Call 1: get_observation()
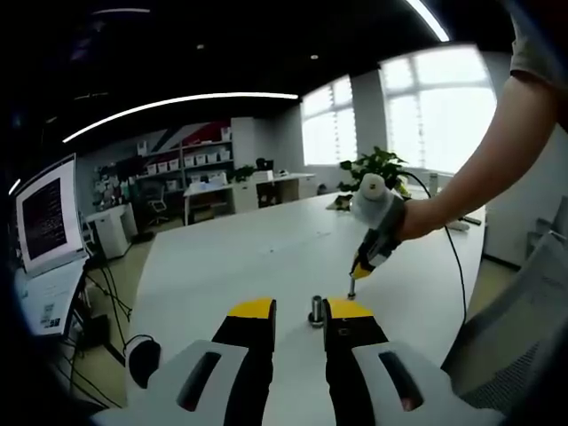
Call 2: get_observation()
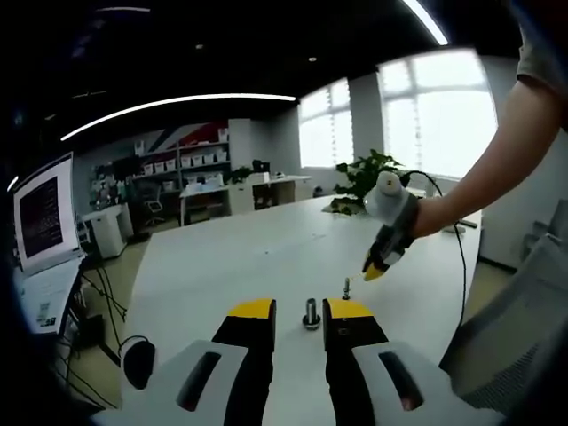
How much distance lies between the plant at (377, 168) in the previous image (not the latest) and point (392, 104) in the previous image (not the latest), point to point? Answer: 2.21 m.
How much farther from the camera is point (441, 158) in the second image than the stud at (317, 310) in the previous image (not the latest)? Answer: 1.54 m.
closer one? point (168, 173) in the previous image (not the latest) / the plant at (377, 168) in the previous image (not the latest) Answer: The plant at (377, 168) in the previous image (not the latest).
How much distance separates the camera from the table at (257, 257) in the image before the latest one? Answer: 0.60 m.
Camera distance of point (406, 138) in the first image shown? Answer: 2.27 m.
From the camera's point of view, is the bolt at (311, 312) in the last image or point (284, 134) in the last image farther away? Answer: Point (284, 134) in the last image.
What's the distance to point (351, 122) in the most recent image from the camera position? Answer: 3.01 m.
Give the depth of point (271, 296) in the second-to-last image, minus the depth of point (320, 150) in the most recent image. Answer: -3.64 m.
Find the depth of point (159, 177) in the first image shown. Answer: 4.24 m.
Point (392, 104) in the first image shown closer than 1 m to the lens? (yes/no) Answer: No.
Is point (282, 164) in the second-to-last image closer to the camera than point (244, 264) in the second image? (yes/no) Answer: No.
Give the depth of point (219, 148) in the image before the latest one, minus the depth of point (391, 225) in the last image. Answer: 4.78 m.
